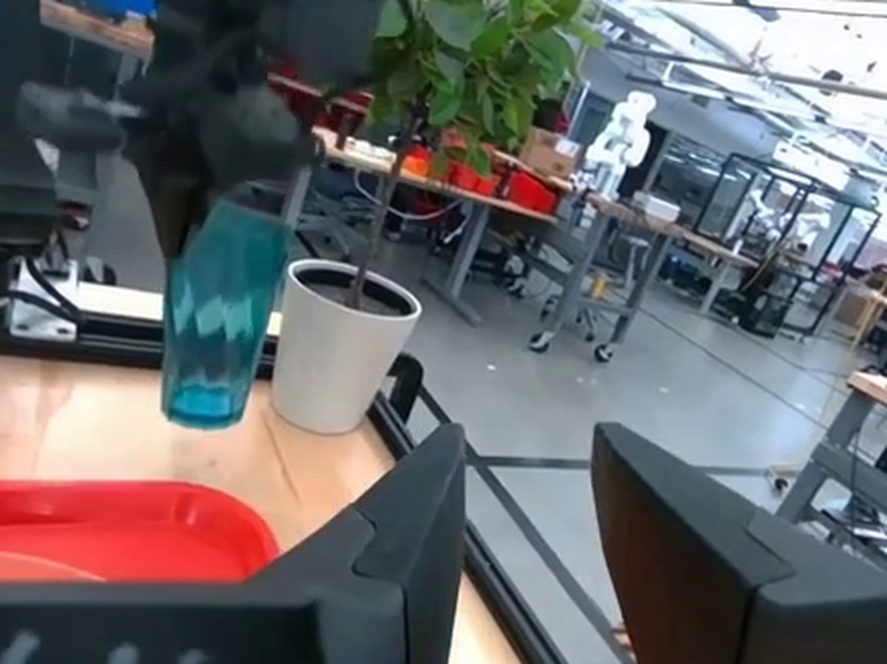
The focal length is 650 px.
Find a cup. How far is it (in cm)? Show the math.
Pixel: (226, 270)
Edges: (165, 301), (267, 326)
Apparent size = sqrt((267 - 165)**2 + (326 - 301)**2) = 105 px
True size ~ 7.1 cm
Depth = focal length * true size / apparent size = 650 * 7.1 / 105 = 44.0 cm
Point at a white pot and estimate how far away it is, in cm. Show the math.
Pixel: (342, 343)
Edges: (281, 332), (388, 367)
Apparent size = sqrt((388 - 281)**2 + (367 - 332)**2) = 113 px
True size ~ 10.3 cm
Depth = focal length * true size / apparent size = 650 * 10.3 / 113 = 59.2 cm
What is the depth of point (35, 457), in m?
0.46
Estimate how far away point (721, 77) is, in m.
5.31
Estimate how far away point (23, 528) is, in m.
0.40
